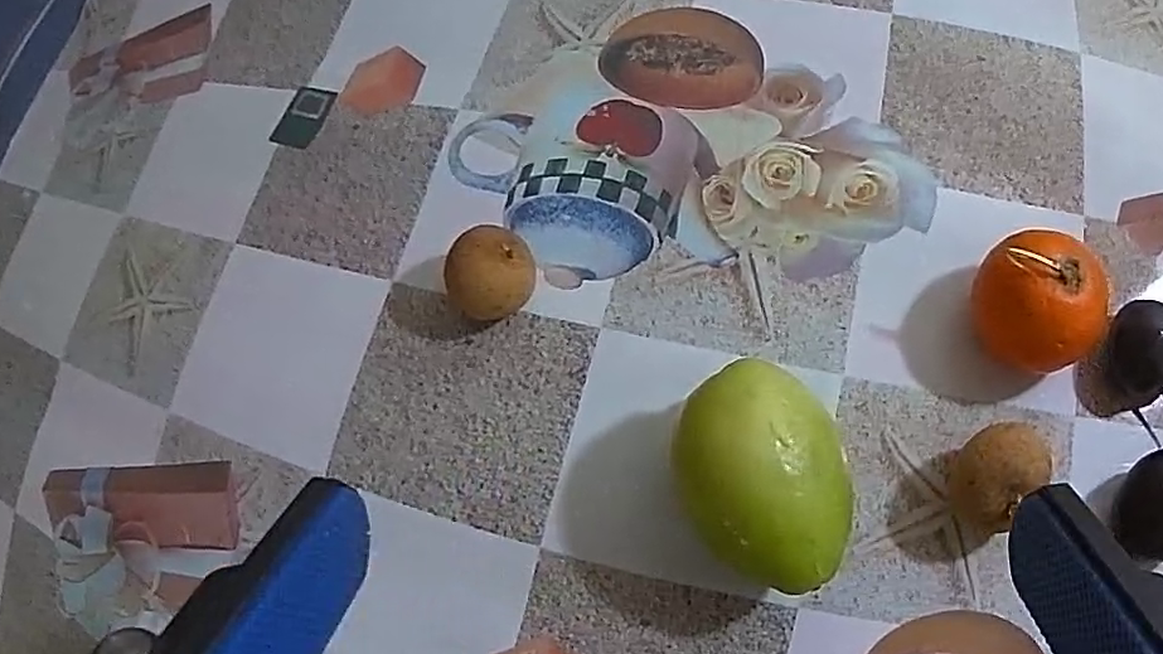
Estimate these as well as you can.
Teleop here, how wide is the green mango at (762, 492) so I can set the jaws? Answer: 3.7 centimetres
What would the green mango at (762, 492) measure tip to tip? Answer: 5.2 centimetres
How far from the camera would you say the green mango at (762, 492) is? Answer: 15.2 centimetres
